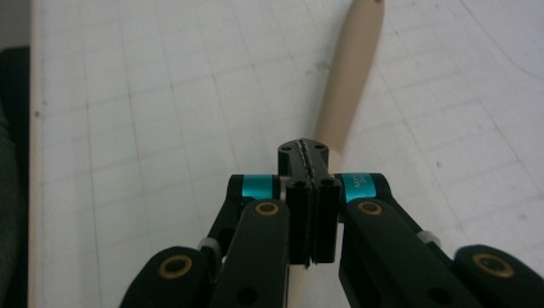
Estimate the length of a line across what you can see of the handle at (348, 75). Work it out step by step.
Real span ≈ 2.1 cm
Edges: (330, 70), (366, 81)
Apparent span = sqrt((366 - 330)^2 + (81 - 70)^2) = 38 px
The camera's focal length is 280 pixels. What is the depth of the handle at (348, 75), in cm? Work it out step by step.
Depth = focal length * real span / apparent span = 280 * 2.1 / 38 = 15.5 cm
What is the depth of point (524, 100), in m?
0.16
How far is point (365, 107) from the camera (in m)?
0.15
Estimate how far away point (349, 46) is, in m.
0.16
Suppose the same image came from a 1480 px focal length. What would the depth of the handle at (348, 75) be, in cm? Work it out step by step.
Depth = focal length * real span / apparent span = 1480 * 2.1 / 38 = 81.8 cm
